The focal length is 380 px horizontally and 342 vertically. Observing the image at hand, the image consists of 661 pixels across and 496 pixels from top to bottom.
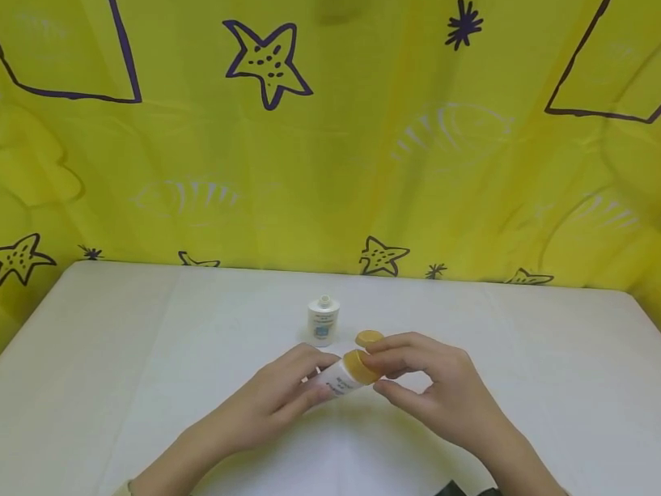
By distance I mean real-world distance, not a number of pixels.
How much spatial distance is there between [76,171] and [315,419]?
1.592 ft

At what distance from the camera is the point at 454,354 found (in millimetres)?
369

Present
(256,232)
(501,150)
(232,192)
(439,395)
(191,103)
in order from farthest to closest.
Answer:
(256,232) → (232,192) → (501,150) → (191,103) → (439,395)

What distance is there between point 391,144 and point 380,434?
15.92 inches

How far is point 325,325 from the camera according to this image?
1.736ft

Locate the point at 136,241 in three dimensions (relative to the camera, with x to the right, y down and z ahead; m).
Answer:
(-0.324, -0.011, 0.634)

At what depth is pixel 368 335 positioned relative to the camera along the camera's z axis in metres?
0.570

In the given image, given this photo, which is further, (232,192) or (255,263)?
(255,263)

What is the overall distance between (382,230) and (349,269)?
0.110m

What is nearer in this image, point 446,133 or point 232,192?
point 446,133

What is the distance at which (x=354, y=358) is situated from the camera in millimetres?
404

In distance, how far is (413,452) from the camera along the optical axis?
18.73 inches

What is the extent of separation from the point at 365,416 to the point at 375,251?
279 mm

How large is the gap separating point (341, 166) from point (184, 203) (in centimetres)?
23.8

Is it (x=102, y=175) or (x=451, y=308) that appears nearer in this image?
(x=102, y=175)

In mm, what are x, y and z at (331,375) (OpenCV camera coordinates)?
(2, 151, 414)

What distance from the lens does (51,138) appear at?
475 mm

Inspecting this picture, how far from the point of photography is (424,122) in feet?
1.526

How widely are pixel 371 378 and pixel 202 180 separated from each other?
1.186ft

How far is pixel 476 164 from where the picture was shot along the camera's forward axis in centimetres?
50.8

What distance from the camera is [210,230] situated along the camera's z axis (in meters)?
0.612

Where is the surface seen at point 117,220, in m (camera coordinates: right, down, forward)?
(-0.332, -0.048, 0.590)

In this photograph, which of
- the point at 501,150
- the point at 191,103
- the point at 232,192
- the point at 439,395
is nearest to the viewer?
the point at 439,395
